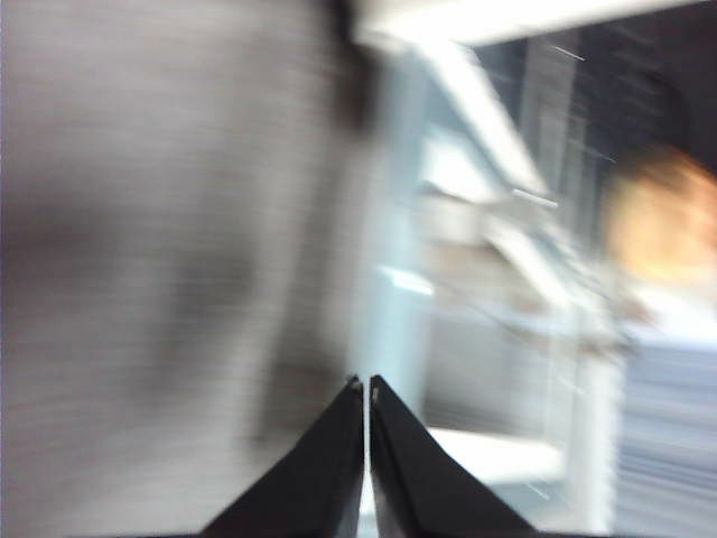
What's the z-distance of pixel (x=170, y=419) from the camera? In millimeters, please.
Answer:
143 millimeters.
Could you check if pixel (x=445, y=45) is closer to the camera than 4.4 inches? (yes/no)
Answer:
No.
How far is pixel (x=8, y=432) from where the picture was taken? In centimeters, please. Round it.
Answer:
11 centimeters.
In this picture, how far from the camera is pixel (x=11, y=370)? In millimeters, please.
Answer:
110 millimeters.
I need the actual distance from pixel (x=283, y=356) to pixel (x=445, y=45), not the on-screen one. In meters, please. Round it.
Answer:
0.13 meters.
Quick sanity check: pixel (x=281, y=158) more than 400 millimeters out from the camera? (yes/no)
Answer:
No.
